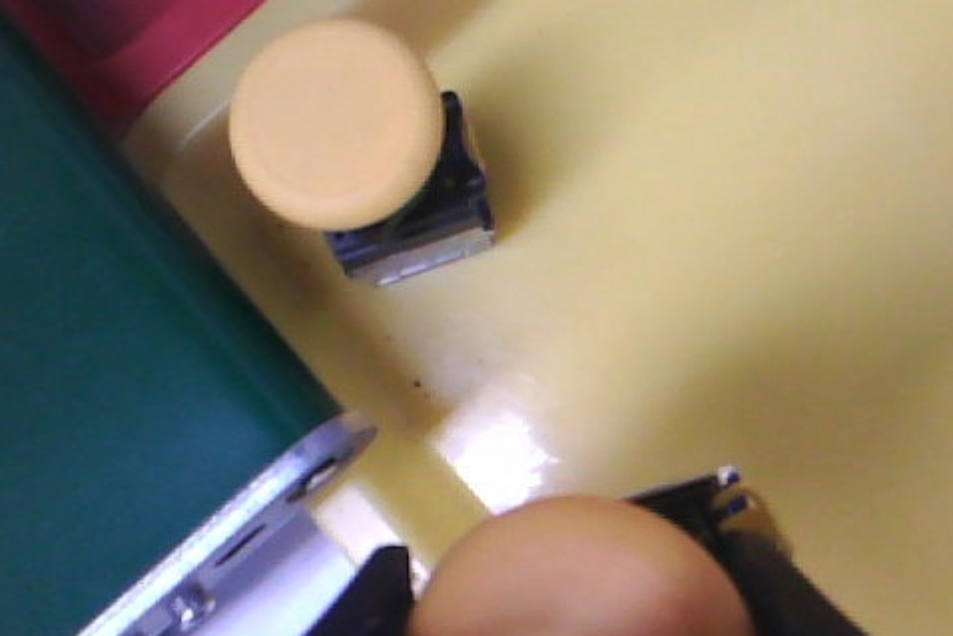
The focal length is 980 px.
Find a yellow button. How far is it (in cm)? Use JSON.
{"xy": [337, 120], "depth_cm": 17.7}
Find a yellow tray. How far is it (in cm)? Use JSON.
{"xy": [848, 162], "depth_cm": 24.9}
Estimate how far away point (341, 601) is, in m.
0.10
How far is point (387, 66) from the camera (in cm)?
17.8
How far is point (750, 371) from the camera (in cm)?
24.5
